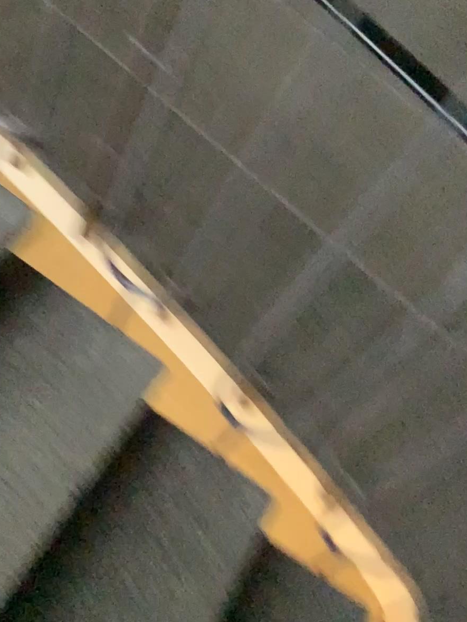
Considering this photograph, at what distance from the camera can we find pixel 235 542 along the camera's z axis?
1442mm

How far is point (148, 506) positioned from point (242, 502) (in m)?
0.17

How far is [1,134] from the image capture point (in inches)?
69.4

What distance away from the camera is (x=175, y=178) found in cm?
221

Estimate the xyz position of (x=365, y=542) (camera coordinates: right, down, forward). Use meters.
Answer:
(0.30, 0.53, 1.96)

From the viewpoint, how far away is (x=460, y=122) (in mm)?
2763

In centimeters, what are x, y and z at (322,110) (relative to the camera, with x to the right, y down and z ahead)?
(27, -62, 256)

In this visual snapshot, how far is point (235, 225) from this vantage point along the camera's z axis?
2161mm

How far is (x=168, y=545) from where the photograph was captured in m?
1.39

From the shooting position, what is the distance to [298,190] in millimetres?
2387

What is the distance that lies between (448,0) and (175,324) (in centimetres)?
193

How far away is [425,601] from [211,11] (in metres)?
1.83

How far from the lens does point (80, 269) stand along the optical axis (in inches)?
54.8

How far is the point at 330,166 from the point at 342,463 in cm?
92

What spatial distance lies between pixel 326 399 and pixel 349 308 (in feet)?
0.99

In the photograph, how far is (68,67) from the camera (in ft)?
7.48

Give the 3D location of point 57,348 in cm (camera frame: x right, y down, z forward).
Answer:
(-28, 6, 132)

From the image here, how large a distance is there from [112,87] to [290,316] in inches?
33.4
